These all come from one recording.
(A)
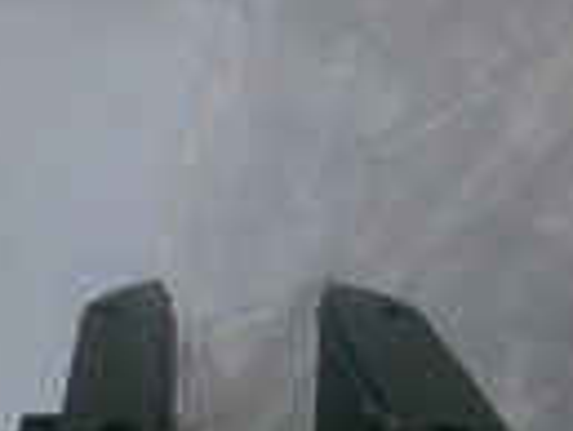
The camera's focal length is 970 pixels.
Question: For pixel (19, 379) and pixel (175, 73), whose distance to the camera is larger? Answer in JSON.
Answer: {"value": "pixel (175, 73)"}

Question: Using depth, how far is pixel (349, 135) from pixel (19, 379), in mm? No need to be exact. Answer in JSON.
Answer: {"value_mm": 68}

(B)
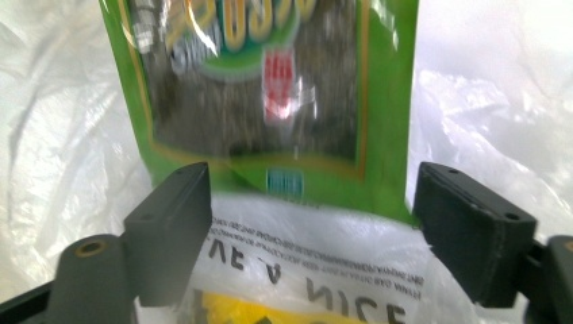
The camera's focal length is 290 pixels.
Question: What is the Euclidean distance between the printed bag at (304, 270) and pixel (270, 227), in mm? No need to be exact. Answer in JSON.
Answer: {"value_mm": 28}

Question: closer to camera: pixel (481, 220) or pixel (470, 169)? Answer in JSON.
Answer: {"value": "pixel (481, 220)"}

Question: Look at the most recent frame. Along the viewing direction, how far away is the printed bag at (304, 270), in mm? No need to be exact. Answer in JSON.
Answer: {"value_mm": 148}

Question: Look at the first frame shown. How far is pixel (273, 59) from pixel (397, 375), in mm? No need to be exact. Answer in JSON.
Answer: {"value_mm": 101}

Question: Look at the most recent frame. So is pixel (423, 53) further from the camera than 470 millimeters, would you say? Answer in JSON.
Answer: {"value": false}

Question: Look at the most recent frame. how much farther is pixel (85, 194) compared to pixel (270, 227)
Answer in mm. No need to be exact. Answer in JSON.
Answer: {"value_mm": 42}

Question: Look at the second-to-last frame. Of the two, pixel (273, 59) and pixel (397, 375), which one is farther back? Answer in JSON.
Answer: {"value": "pixel (273, 59)"}

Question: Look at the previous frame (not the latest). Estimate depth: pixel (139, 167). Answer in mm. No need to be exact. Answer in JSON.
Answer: {"value_mm": 167}

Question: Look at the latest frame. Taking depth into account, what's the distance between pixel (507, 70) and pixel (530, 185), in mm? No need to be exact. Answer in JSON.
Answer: {"value_mm": 83}

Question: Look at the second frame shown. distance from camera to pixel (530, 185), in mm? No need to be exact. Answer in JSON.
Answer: {"value_mm": 160}

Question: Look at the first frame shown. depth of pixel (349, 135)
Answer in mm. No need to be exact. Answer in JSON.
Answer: {"value_mm": 167}

